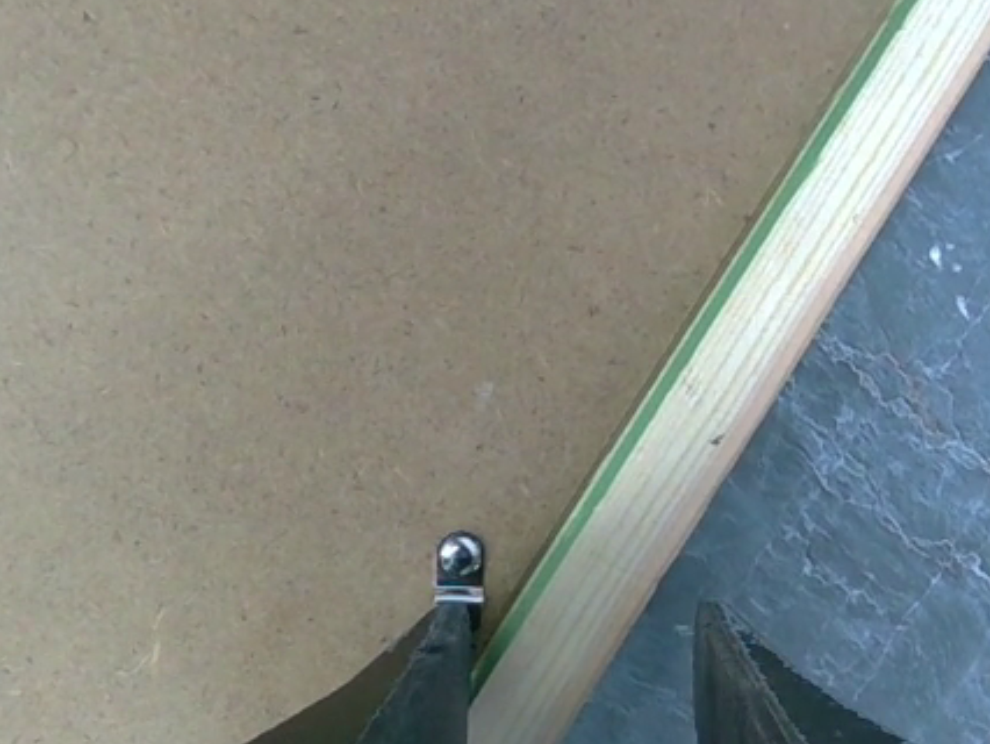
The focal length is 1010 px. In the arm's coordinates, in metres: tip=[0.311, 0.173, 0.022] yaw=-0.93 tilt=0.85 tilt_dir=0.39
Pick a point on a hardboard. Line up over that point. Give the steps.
Hardboard: at (163, 259)
Spot straight below the gripper: (575, 619)
Error right in the image ≈ -0.058 m
Error up in the image ≈ 0.053 m
Image right, in the arm's axes = (cos(yaw), sin(yaw)) = (cos(-0.93), sin(-0.93)) = (0.598, -0.802)
Image up, in the arm's axes = (-sin(yaw), cos(yaw)) = (0.802, 0.598)
Move = error right · image right + error up · image up = -0.058 · (0.598, -0.802) + 0.053 · (0.802, 0.598) = (0.008, 0.078) m
New position = tip + move = (0.311, 0.173) + (0.008, 0.078) = (0.319, 0.251) m
Distance to move = √(0.008² + 0.078²) = 0.078 m
Lined up already (within 0.02 m)? 0.078 ≥ 0.02, so no
